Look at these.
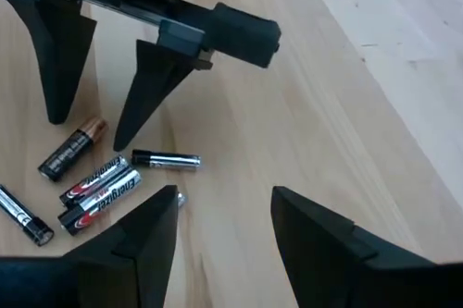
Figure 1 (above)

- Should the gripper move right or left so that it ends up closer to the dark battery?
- Left
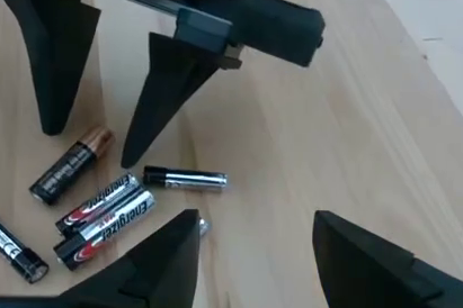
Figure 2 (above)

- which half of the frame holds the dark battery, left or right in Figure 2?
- Left
